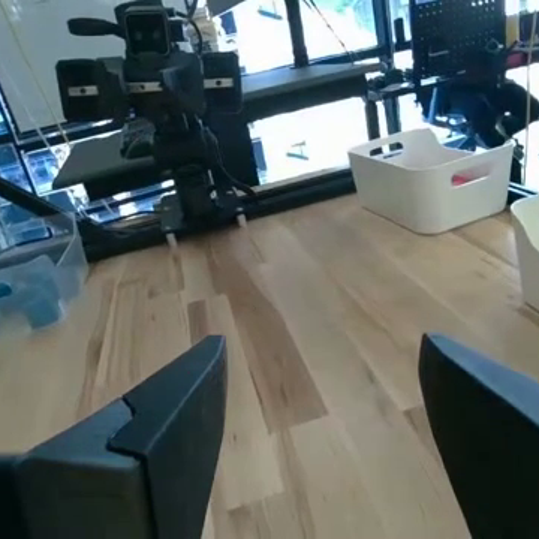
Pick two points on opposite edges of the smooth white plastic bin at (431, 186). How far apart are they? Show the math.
Actual span ~ 20.0 cm
Opposite edges: (353, 171), (507, 191)
Span in the image = sqrt((507 - 353)**2 + (191 - 171)**2) = 155 px
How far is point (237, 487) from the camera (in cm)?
29.7
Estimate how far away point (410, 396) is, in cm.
33.8
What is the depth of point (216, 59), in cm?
52.7
